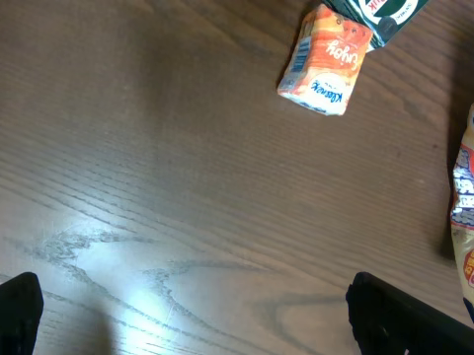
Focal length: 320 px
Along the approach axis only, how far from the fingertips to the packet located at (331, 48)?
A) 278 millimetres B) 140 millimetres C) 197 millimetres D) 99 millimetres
C
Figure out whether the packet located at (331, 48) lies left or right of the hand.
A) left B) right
B
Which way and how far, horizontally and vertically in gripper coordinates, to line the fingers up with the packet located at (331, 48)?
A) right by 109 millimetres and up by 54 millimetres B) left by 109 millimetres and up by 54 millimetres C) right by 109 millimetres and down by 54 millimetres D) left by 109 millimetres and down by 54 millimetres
A
